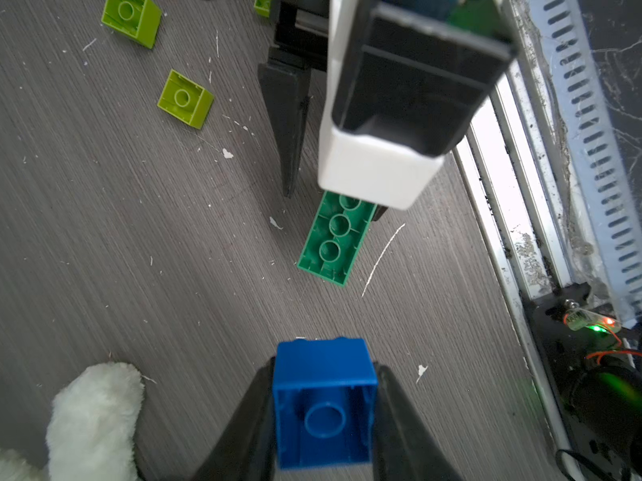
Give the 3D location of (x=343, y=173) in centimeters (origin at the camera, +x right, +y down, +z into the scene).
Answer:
(0.6, -1.8, 7.4)

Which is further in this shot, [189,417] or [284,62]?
[189,417]

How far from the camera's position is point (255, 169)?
253 millimetres

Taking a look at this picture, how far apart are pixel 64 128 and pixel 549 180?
45.6cm

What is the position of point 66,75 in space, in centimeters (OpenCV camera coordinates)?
(-24.0, -14.5, 24.7)

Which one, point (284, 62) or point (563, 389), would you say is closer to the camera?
point (284, 62)

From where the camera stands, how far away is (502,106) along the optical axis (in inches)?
9.29

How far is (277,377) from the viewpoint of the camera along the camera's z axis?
83 millimetres

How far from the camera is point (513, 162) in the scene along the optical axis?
247mm

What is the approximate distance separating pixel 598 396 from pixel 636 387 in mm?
27

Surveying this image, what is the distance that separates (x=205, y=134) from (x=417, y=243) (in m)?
0.223

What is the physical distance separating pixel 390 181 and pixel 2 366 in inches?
18.07

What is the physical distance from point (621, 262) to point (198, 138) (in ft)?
1.340

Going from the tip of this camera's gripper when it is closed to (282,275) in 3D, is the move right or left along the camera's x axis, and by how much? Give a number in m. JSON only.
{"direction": "left", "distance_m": 0.038}

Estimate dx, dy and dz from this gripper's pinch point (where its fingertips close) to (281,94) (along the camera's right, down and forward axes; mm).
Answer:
(-19, -115, 34)

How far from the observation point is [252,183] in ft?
0.838

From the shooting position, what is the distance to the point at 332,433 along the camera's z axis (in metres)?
0.088

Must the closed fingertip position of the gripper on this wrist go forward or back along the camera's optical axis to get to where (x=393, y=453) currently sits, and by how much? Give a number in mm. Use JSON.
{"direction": "back", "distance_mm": 36}

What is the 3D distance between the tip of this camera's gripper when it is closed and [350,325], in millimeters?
184

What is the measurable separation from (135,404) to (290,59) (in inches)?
12.52

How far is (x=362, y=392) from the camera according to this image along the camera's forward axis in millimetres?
86

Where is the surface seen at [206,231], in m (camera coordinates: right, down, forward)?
(-0.112, -0.008, 0.265)

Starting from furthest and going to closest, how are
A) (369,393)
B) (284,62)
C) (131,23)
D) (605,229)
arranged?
(605,229)
(131,23)
(284,62)
(369,393)

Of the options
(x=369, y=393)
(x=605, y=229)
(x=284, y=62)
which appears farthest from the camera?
(x=605, y=229)

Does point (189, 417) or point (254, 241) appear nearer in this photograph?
point (254, 241)

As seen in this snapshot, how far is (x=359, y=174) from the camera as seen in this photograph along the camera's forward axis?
7.3 cm

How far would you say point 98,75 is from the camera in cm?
24.5
